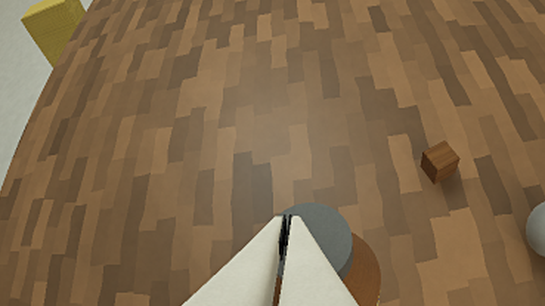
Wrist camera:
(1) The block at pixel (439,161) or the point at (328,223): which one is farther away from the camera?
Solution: block at pixel (439,161)
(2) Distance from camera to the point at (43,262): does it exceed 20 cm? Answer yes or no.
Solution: yes
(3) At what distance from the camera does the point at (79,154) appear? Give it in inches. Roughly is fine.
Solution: 16
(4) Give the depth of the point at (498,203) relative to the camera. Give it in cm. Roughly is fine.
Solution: 26
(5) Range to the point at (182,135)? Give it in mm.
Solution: 375
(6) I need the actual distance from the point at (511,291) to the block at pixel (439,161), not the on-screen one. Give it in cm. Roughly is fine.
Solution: 11
